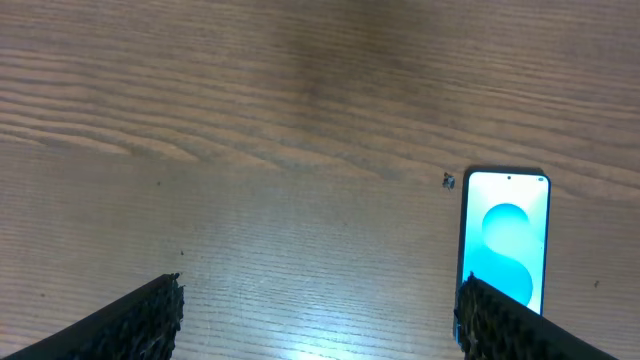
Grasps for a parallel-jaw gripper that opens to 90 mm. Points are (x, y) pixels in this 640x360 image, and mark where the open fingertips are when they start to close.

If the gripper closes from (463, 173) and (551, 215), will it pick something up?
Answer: Yes

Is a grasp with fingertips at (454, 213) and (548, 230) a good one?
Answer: Yes

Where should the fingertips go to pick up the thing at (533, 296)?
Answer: [[451, 234], [549, 238]]

